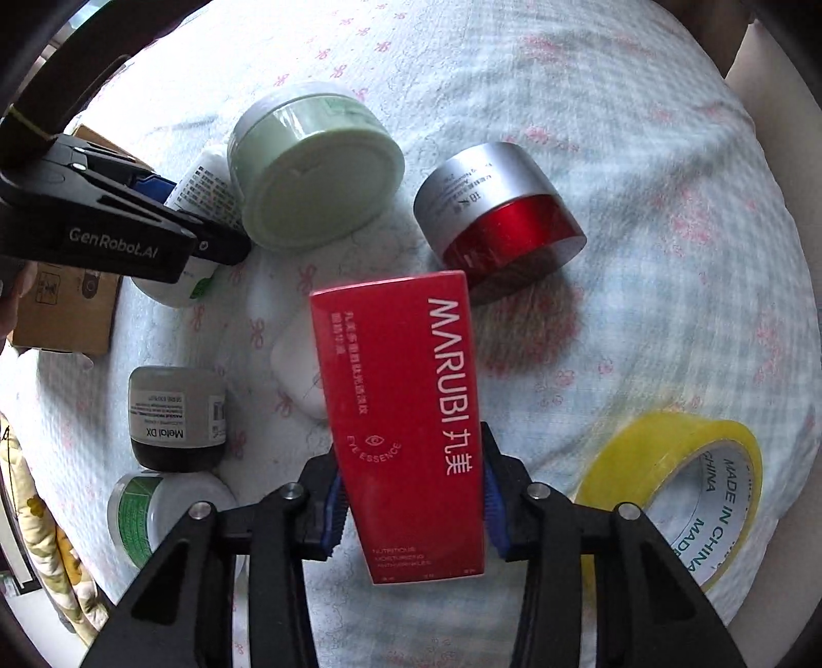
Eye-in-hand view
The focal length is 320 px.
For the cardboard box at pixel (395, 351), the width is 39 millimeters.
Measured in 3D, the distance from the yellow tape roll at pixel (660, 444) to the cardboard box at pixel (395, 351) is 99 millimeters.
The distance from the camera to the cardboard box at pixel (395, 351) is 78 millimeters.
As far as I can tell, the yellow tape roll is 83 millimeters from the camera.
